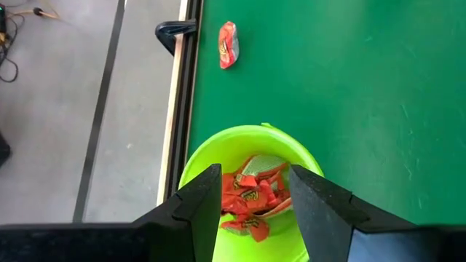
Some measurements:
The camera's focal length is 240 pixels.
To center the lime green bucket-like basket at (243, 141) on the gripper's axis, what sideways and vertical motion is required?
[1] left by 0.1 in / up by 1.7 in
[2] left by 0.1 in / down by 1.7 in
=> 2
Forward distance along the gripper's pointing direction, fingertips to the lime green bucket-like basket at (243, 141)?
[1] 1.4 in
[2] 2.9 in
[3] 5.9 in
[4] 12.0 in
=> 3
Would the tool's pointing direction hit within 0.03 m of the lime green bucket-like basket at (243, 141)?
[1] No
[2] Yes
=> 1
